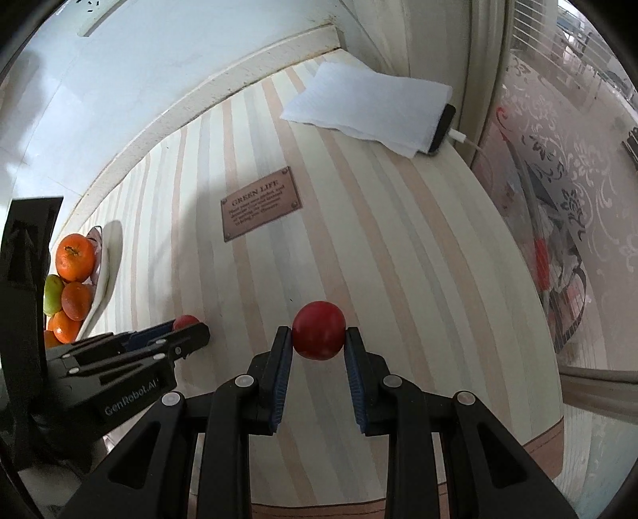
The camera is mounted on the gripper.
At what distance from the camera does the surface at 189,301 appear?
around 19.2 centimeters
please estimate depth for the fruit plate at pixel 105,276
around 23.9 centimeters
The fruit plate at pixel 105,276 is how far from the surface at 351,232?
around 31.7 centimeters
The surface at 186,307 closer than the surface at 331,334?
no
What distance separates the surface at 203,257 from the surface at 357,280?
around 13.3 centimeters
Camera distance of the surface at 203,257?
around 19.9 centimeters
